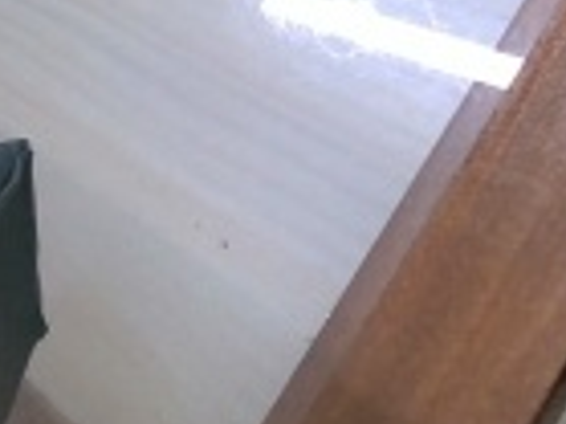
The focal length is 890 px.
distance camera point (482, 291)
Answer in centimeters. Estimated at 8.2 centimeters.
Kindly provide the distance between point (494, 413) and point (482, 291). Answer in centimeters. It's about 1.1 centimeters.
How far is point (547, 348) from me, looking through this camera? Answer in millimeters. It's roughly 78 millimeters from the lens.
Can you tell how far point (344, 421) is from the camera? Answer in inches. Somewhere near 3.3 inches.
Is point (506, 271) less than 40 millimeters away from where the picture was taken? no
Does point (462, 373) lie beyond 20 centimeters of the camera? no
